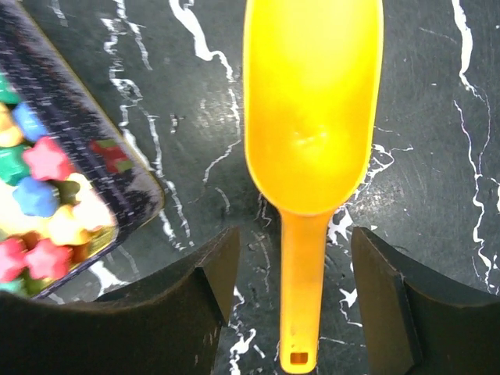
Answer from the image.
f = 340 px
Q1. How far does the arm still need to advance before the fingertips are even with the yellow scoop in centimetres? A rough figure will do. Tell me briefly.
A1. It's 5 centimetres.

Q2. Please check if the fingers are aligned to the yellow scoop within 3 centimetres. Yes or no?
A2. no

